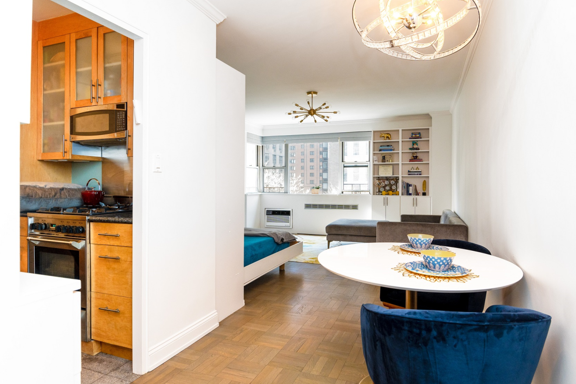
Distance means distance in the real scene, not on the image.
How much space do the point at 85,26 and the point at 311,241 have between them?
17.5 ft

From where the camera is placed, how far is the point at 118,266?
7.79 ft

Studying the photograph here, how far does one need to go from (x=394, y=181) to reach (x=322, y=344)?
5.37 meters

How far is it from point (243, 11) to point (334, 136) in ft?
17.5

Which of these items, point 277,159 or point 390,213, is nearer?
point 390,213

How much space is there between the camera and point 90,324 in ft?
8.24

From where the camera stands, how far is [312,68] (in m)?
4.22

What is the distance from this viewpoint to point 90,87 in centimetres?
276

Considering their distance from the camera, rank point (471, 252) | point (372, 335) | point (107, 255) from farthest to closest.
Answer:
point (107, 255)
point (471, 252)
point (372, 335)

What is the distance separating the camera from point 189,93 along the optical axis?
260 cm

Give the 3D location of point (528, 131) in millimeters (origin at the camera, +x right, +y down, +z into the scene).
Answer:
(1140, -286, 1614)

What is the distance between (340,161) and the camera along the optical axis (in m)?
7.94

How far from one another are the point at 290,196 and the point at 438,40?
6306mm

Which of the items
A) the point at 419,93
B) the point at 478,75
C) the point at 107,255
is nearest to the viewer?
the point at 107,255

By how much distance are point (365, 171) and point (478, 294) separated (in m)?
5.91

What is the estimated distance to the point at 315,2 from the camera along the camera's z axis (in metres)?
2.65

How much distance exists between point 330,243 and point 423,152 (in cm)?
276

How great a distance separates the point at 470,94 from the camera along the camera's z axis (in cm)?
386

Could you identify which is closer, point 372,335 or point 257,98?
point 372,335

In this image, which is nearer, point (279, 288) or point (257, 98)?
point (279, 288)

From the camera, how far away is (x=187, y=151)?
258 cm

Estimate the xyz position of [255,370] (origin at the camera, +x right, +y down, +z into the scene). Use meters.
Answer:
(-0.20, 1.11, 2.24)

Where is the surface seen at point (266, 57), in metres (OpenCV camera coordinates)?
(-0.24, -1.51, 3.90)
